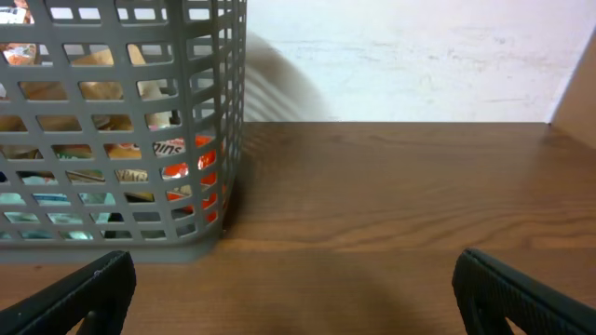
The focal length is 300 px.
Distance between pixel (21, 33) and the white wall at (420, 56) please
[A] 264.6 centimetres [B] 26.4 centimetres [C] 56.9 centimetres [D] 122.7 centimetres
C
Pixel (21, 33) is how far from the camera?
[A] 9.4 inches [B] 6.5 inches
B
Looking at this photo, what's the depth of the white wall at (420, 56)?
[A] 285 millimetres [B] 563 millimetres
B
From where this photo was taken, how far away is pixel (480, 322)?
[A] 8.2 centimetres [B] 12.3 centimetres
A
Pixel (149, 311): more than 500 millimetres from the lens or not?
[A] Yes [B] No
B
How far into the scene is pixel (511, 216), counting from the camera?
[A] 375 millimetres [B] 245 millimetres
A
